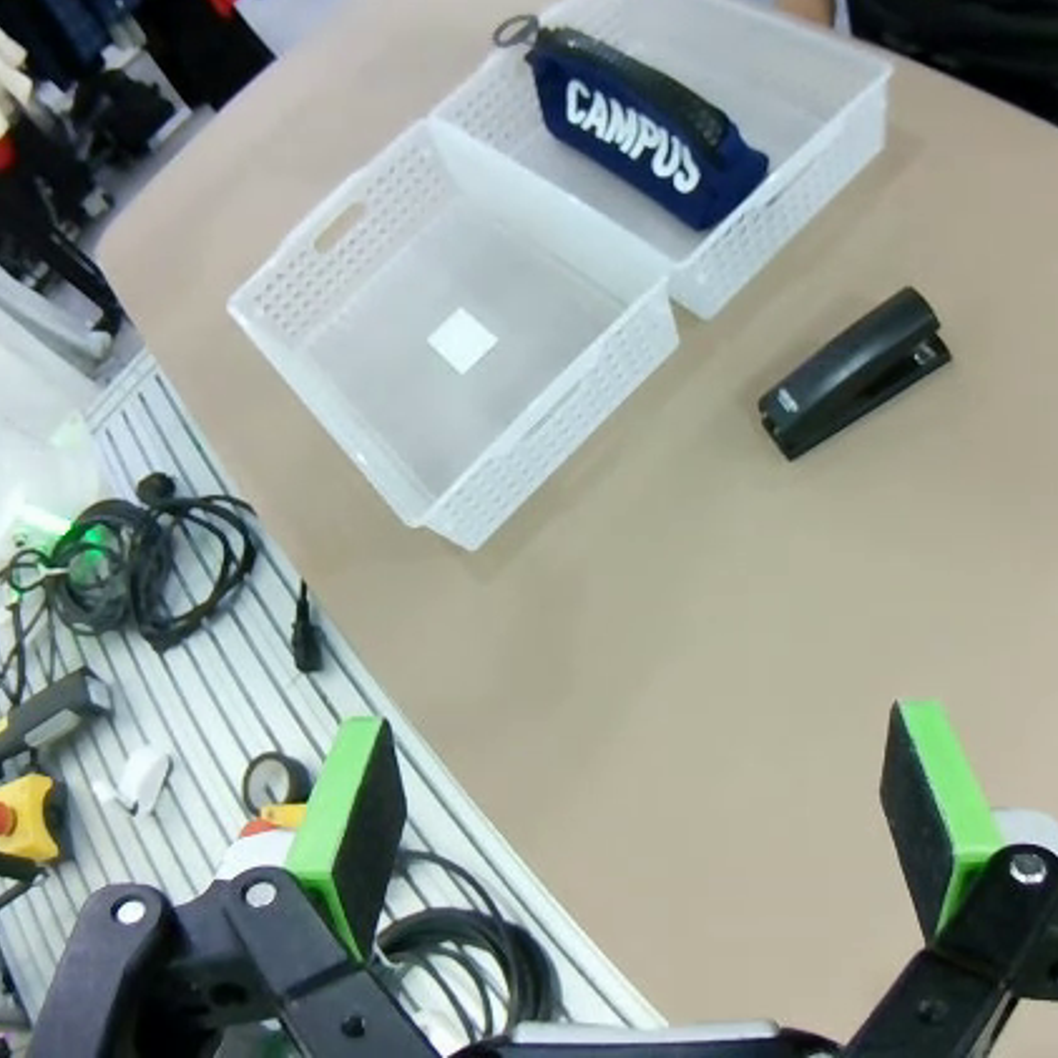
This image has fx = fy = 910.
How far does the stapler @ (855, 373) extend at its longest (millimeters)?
That's around 116 mm.
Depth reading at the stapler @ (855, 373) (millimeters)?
497 mm from the camera.
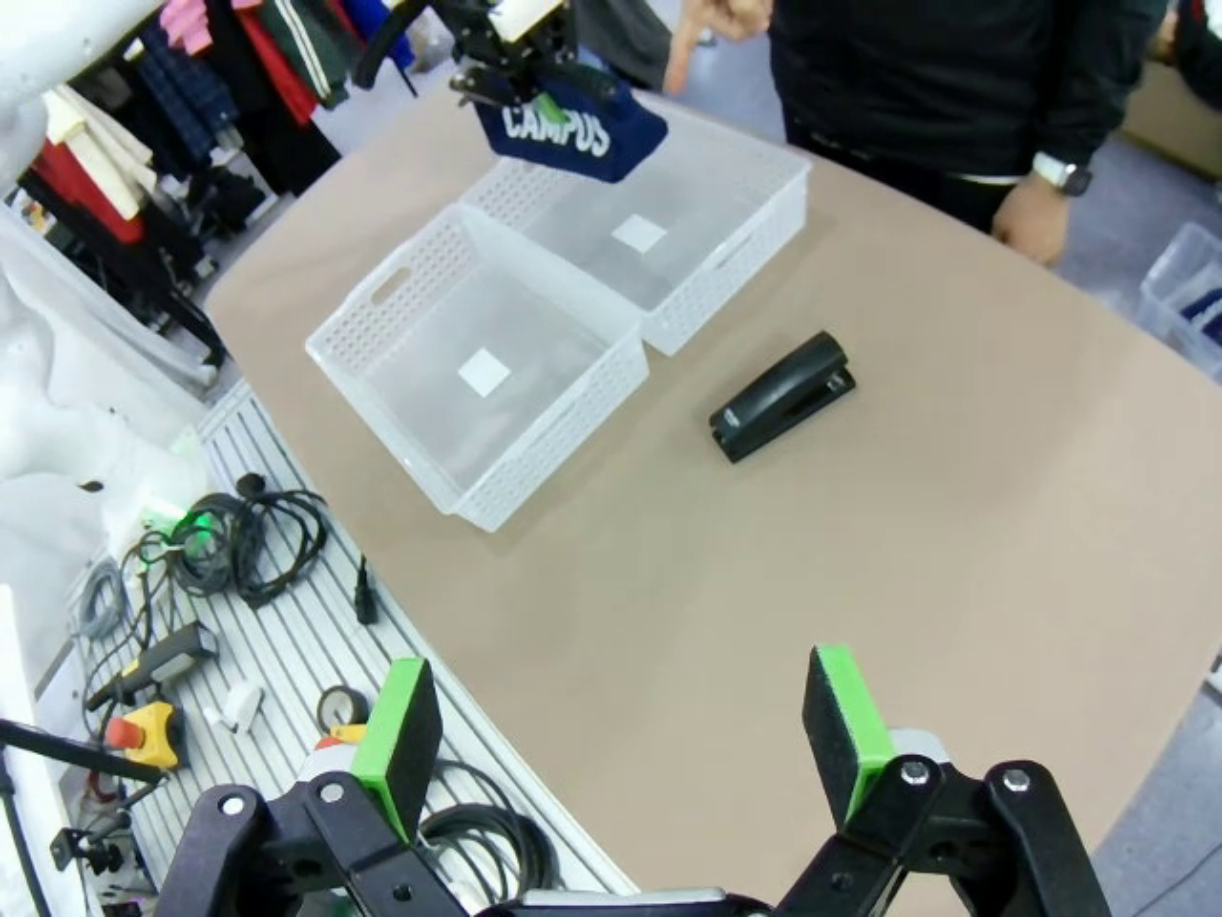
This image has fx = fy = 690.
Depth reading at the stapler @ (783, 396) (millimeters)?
497 mm from the camera.
